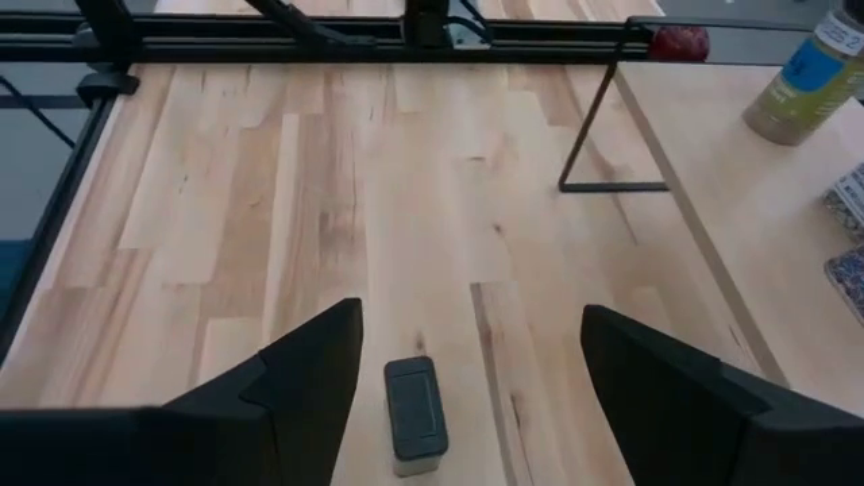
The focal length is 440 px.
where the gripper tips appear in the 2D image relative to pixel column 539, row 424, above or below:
above
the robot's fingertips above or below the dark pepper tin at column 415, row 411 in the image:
above
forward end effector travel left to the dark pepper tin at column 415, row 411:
109 millimeters
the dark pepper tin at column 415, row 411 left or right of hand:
left
